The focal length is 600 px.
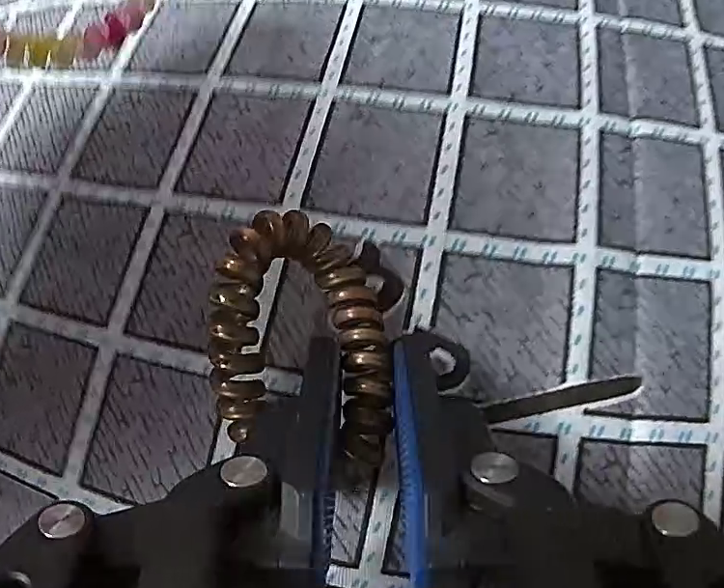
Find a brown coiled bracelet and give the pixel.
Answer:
(234, 312)

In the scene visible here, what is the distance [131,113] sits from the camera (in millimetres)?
178

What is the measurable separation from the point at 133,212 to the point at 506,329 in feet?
0.36

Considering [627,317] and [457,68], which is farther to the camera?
[457,68]

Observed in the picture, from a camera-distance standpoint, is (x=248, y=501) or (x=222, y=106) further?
(x=222, y=106)

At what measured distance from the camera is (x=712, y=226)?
14.4cm

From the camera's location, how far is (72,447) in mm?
142

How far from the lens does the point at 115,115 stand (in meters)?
0.18

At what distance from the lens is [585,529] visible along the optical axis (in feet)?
0.22

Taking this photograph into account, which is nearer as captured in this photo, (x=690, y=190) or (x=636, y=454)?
(x=636, y=454)

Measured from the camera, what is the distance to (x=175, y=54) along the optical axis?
0.609ft

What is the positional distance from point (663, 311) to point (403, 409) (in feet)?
0.27

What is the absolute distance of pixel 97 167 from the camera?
17.2 centimetres

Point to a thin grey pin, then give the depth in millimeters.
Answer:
(562,399), 135 millimeters

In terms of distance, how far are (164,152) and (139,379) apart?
70 millimetres

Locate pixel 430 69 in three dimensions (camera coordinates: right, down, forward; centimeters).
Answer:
(2.1, -6.8, 17.1)

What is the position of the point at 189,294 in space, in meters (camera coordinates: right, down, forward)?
(-0.046, 0.001, 0.154)

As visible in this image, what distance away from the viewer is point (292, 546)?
7.0 centimetres

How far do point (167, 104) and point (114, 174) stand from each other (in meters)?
0.03
